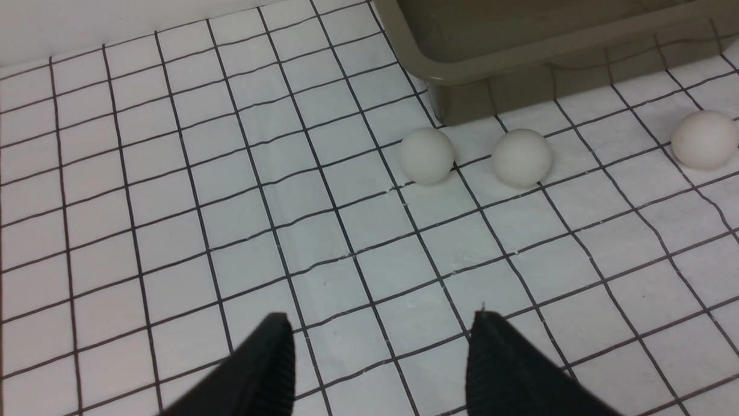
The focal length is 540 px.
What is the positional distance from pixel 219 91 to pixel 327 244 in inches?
7.10

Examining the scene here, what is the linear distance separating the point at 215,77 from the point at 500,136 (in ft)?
0.814

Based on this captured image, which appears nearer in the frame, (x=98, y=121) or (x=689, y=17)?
(x=689, y=17)

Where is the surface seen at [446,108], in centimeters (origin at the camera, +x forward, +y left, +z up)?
(40.1, -5.7, 7.4)

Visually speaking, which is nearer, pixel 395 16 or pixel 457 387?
pixel 457 387

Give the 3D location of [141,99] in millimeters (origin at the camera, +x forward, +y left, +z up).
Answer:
(468, 195, 93)

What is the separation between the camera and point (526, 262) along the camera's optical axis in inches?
14.42

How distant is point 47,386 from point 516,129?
0.354m

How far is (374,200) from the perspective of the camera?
39.9 cm

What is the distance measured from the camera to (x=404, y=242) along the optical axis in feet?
1.245

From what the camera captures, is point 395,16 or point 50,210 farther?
point 50,210

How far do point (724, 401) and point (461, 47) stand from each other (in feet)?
1.062

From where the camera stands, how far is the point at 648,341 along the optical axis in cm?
33.5

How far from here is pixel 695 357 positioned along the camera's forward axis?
329mm

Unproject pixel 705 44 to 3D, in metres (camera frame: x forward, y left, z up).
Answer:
(0.412, -0.253, 0.123)

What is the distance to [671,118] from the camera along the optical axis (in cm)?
42.1

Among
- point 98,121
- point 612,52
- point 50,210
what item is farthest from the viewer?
point 98,121

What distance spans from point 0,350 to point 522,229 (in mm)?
359

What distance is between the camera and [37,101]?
0.473 metres

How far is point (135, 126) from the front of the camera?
45.2 cm

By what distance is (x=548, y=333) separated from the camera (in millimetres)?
340

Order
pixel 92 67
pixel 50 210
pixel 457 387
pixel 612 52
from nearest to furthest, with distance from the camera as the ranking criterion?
pixel 457 387 < pixel 612 52 < pixel 50 210 < pixel 92 67

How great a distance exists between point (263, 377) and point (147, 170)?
0.376 meters
